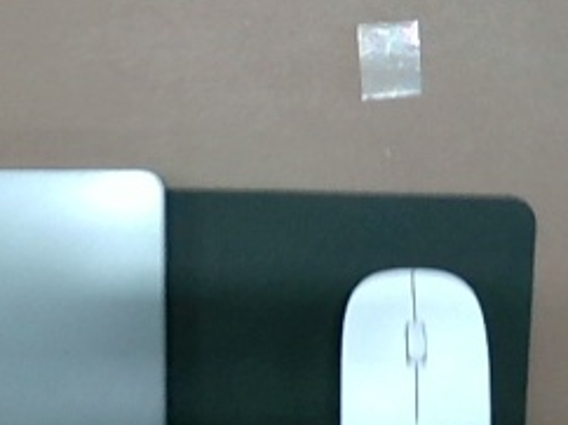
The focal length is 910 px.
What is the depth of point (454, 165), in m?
0.366
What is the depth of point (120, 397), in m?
0.369
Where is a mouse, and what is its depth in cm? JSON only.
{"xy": [416, 386], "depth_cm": 36.6}
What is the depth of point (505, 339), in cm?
36.7
